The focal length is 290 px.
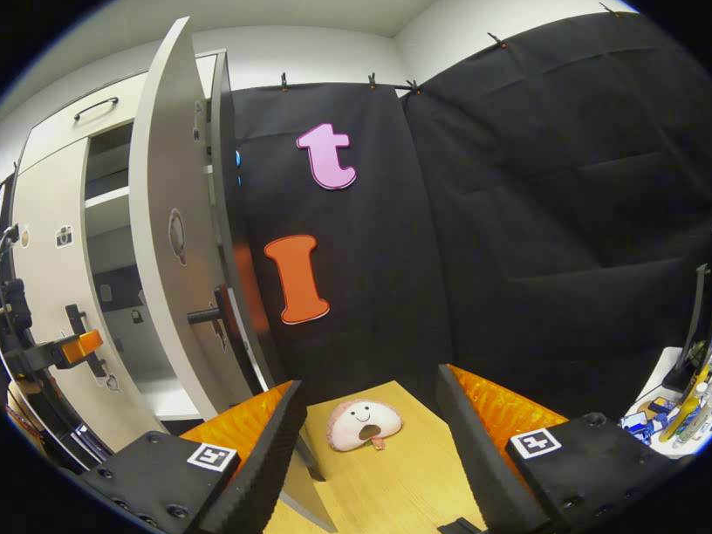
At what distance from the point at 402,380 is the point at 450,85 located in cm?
144.9

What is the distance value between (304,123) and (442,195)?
0.648 meters

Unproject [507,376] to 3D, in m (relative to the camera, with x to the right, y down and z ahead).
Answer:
(0.596, 0.496, 0.915)

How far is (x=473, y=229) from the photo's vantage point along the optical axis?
3.255 ft

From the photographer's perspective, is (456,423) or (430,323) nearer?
(456,423)

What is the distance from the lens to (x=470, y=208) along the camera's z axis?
3.235 ft

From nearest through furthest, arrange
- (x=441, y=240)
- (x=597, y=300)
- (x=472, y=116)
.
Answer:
1. (x=597, y=300)
2. (x=472, y=116)
3. (x=441, y=240)

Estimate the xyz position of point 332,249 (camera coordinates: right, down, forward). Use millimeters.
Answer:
(-81, -71, 974)

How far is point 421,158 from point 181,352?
48.96 inches

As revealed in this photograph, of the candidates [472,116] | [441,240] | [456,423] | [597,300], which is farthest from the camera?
[441,240]

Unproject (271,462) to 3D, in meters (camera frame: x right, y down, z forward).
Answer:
(-0.031, 0.081, 0.076)

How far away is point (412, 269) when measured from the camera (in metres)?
1.101

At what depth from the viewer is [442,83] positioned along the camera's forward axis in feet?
3.097

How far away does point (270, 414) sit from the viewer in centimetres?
10.7

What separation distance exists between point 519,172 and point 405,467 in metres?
1.073

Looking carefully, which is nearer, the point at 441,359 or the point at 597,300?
the point at 597,300

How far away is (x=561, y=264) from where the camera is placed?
0.705 metres

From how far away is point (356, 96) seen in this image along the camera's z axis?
3.397 ft

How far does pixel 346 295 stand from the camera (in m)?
0.991

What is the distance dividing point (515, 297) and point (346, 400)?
2.461 ft

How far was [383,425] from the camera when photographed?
677mm

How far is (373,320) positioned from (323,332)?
0.641 feet

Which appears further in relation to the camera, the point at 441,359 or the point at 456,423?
the point at 441,359
